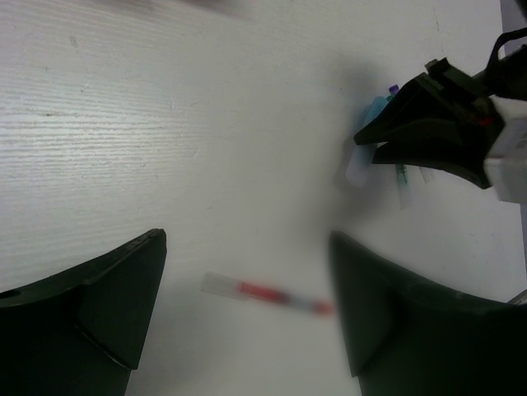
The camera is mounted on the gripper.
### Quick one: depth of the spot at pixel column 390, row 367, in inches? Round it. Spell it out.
three inches

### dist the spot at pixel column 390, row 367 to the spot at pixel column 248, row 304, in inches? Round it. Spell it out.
eight inches

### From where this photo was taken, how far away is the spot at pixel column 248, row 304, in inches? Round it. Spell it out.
eleven inches

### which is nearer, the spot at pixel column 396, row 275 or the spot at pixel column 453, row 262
the spot at pixel column 396, row 275

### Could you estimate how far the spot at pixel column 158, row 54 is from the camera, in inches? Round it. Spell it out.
nine inches

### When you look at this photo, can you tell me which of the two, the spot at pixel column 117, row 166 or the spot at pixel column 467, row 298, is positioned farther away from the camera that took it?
the spot at pixel column 117, row 166

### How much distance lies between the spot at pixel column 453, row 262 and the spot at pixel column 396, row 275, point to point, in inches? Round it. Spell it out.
eighteen inches

